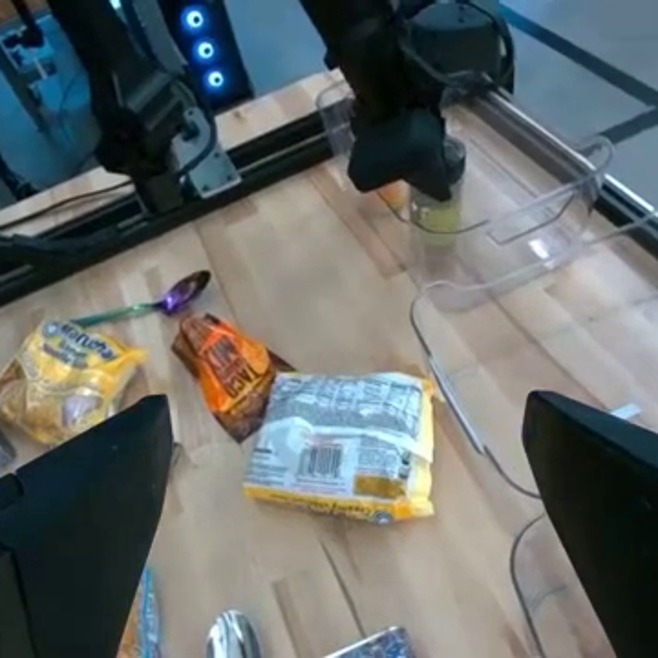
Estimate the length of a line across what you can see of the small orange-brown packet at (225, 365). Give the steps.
Actual size ~ 6.4 cm
Endpoints: (204, 395), (248, 336)
Apparent size = sqrt((248 - 204)**2 + (395 - 336)**2) = 74 px
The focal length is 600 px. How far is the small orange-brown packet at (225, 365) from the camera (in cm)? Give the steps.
Distance = focal length * actual size / apparent size = 600 * 6.4 / 74 = 51.9 cm
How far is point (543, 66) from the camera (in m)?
2.140
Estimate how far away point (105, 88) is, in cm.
54.1
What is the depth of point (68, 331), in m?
0.553
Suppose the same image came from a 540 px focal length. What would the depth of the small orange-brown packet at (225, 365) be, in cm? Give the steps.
Distance = focal length * actual size / apparent size = 540 * 6.4 / 74 = 46.7 cm
